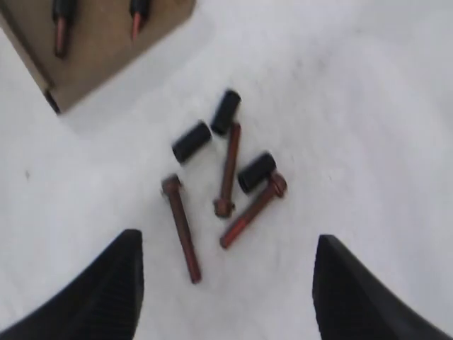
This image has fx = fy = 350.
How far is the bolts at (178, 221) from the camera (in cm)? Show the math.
Actual size ~ 7.5 cm
Edges: (169, 177), (192, 282)
Size in pixels = sqrt((192 - 169)**2 + (282 - 177)**2) = 107 px
Depth = focal length * actual size / size in pixels = 350 * 7.5 / 107 = 24.5 cm
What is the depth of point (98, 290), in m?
0.08
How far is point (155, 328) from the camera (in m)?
0.24
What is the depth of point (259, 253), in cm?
26.2
